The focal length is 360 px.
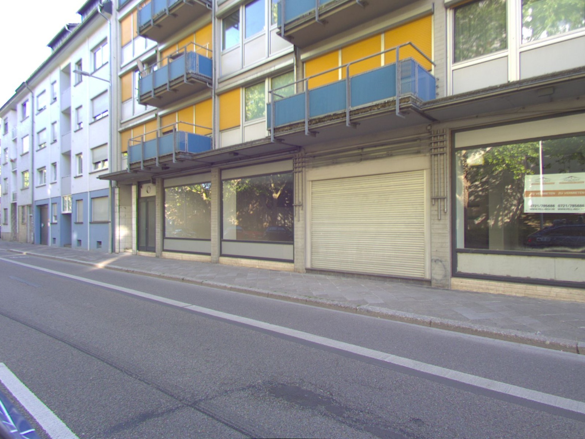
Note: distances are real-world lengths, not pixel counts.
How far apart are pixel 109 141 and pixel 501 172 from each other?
686 inches

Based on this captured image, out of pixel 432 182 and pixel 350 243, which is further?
pixel 350 243

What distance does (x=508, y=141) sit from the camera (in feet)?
23.6

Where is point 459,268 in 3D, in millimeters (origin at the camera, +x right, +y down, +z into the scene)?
(3537, 1002, 7773)

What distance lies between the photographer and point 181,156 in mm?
12201

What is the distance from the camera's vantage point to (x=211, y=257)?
13.3 metres

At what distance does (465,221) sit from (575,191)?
2.14 m

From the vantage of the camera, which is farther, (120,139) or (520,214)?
(120,139)

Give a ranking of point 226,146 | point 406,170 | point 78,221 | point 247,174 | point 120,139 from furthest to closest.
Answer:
1. point 78,221
2. point 120,139
3. point 226,146
4. point 247,174
5. point 406,170

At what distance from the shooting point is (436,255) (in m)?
8.07

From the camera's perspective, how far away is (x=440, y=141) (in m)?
7.94

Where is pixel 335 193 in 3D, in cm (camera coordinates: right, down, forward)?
(115, -68, 986)

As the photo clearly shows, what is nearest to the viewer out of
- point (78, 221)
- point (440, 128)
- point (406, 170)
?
point (440, 128)

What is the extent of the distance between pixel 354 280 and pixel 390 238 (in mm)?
1383

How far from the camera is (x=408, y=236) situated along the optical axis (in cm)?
853

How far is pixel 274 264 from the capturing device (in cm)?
1128

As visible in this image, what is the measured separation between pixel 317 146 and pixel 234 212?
4.84m

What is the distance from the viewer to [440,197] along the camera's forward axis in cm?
787

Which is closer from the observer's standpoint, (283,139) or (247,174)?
(283,139)

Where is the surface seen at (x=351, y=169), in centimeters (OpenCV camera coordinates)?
(154, -125, 949)

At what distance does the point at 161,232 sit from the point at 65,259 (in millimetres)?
5689

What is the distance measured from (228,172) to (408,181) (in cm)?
660

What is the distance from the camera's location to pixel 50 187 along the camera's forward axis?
84.7 ft
